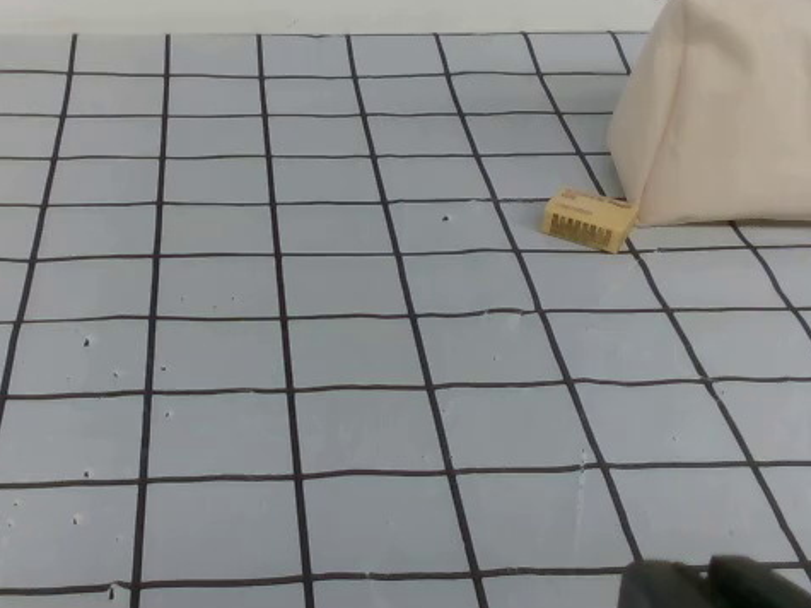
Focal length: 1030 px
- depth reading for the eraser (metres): 0.434
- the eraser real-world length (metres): 0.036
